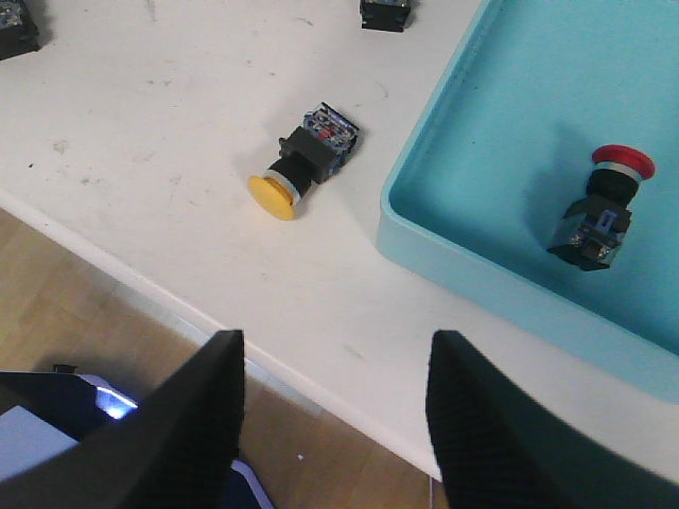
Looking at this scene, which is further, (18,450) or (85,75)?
(18,450)

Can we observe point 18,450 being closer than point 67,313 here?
Yes

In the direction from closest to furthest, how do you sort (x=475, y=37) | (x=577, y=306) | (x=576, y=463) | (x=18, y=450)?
(x=576, y=463) → (x=577, y=306) → (x=475, y=37) → (x=18, y=450)

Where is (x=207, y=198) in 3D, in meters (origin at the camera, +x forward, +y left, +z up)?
(0.361, 0.089, 0.030)

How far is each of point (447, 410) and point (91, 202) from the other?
1.054 feet

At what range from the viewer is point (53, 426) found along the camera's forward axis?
0.827 m

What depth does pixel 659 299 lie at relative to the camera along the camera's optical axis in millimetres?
353

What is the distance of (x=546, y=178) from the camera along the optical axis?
373 mm

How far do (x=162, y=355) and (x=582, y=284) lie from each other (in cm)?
95.0

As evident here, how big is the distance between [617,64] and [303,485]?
1.051 m

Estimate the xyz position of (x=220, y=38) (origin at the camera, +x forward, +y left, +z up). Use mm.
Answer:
(393, 87, 152)

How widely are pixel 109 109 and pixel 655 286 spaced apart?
39.6cm

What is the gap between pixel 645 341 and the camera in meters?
0.247

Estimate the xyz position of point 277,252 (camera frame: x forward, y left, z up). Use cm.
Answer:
(35.4, 4.0, -0.7)

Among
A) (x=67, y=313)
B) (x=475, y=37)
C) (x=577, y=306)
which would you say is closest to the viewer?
(x=577, y=306)

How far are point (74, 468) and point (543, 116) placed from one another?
0.390m

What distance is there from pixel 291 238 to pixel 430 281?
99 millimetres

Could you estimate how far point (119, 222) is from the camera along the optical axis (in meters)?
0.354

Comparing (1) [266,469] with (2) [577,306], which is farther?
(1) [266,469]

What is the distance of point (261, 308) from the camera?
0.344m

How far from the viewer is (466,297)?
0.343 metres

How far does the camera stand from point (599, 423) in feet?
1.104

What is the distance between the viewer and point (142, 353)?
1.109m
